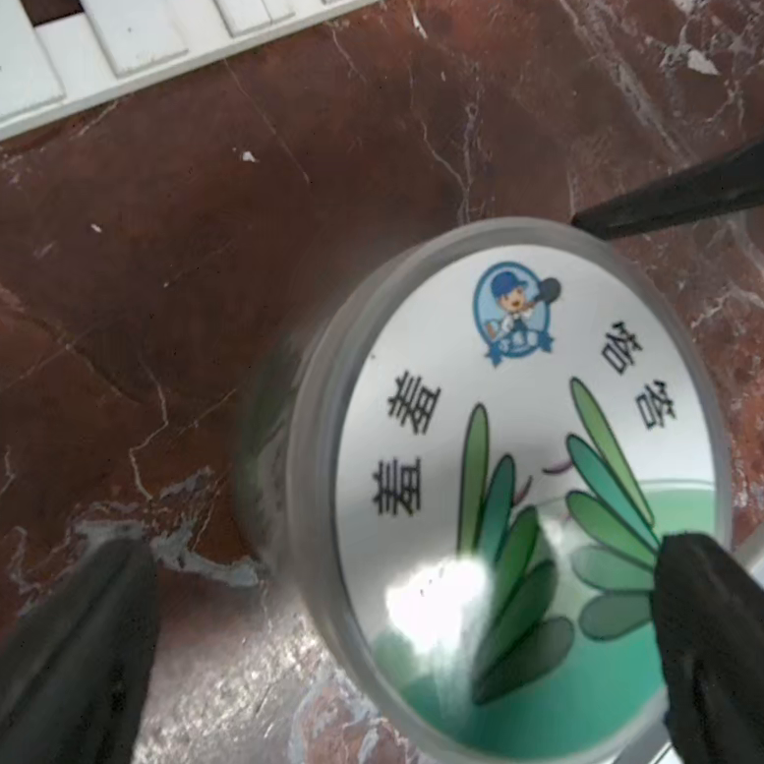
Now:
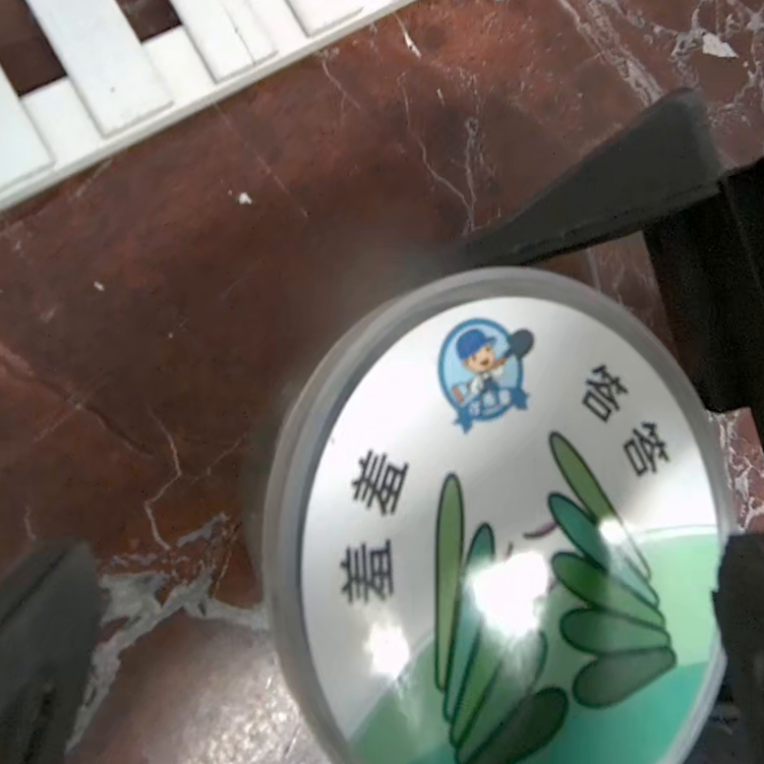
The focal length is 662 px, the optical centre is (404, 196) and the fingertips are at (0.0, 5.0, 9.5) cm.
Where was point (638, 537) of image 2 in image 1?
[644, 485]
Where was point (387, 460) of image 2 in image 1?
[422, 383]
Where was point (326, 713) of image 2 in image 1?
[351, 621]
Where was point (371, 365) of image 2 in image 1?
[410, 292]
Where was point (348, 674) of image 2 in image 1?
[374, 584]
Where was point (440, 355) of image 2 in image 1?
[475, 291]
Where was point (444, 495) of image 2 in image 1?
[472, 423]
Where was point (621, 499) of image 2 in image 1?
[631, 448]
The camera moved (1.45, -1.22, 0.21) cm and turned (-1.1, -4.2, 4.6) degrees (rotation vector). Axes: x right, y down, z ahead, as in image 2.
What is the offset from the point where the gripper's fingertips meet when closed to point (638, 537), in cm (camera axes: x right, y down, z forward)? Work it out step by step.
Match in image 1: (644, 485)
Lens distortion: small
With the camera's turn undone = (644, 485) rotated by (1.1, 4.2, -4.6) degrees = (721, 456)
Parallax in x = 721 - 638 = 83 px
Pixels from centre = 721 - 404 = 317 px
Depth = (focal length * move right - pixels from centre * move ahead) / parallax = (662 * 1.45 - 317 * 0.21) / 83 = (959.9 - 66.57) / 83 = 893.33 / 83 = 10.8 cm
Right of the camera ~ 3.8 cm
Down from the camera ~ 5.2 cm
Offset = (right, down, depth) - fingertips = (3.8, 5.2, 10.8) - (0.0, 5.0, 9.5) = (3.8, 0.2, 1.3) cm
Would closing now pinch that exact spot? maybe
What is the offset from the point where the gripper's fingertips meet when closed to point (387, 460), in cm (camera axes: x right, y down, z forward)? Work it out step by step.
Match in image 1: (422, 383)
Lens distortion: small
With the camera's turn undone = (422, 383) rotated by (1.1, 4.2, -4.6) degrees = (485, 366)
Parallax in x = 485 - 387 = 98 px
Pixels from centre = 485 - 404 = 81 px
Depth = (focal length * move right - pixels from centre * move ahead) / parallax = (662 * 1.45 - 81 * 0.21) / 98 = (959.9 - 17.01) / 98 = 942.89 / 98 = 9.6 cm
Right of the camera ~ -0.2 cm
Down from the camera ~ 3.6 cm
Offset = (right, down, depth) - fingertips = (-0.2, 3.6, 9.6) - (0.0, 5.0, 9.5) = (-0.2, -1.4, 0.1) cm
Would closing now pinch that exact spot? maybe
